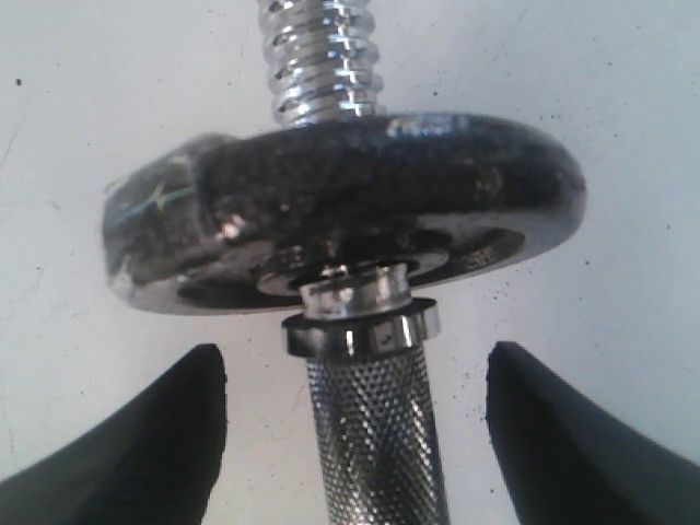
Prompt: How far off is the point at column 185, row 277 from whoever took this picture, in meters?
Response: 0.076 m from the camera.

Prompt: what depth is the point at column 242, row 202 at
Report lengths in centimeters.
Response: About 6.6 cm.

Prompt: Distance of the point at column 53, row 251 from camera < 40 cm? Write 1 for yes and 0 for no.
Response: 1

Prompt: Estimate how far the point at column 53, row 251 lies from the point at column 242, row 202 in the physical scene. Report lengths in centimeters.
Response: Estimated: 11.9 cm.

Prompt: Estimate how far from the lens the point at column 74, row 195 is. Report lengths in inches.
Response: Approximately 6.3 in.

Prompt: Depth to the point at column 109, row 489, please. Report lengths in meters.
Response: Around 0.067 m.

